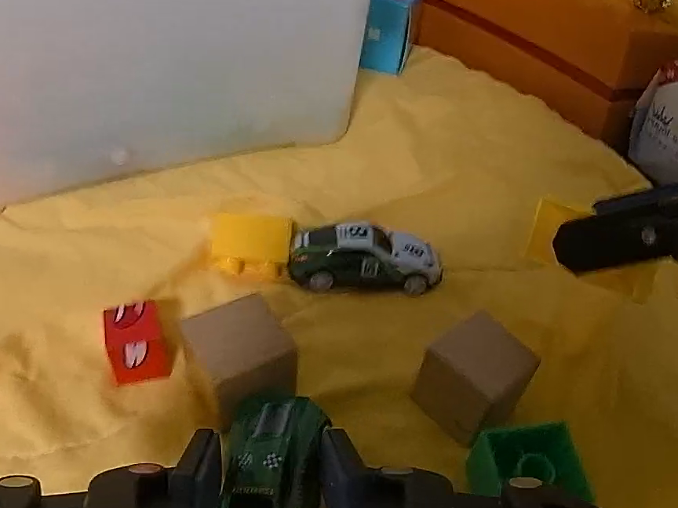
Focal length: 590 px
width of the small yellow brick @ (249, 241)?
A) 34 mm
B) 73 mm
A
Estimate depth: the dark green toy car @ (267, 500).
A) 65 mm
B) 31 mm
C) 137 mm
D) 15 mm
C
Verify: width of the red cube > 50 mm?
A) No
B) Yes
A
Identify the one closer to the camera: the orange box or the green brick @ (529, 459).
A) the green brick
B) the orange box
A
what depth is the white-and-green car @ (363, 256) at
A) 465 mm
B) 115 mm
C) 231 mm
D) 935 mm
C
What's nearer the camera in this picture, the white plastic bin or the red cube?
A) the white plastic bin
B) the red cube
B
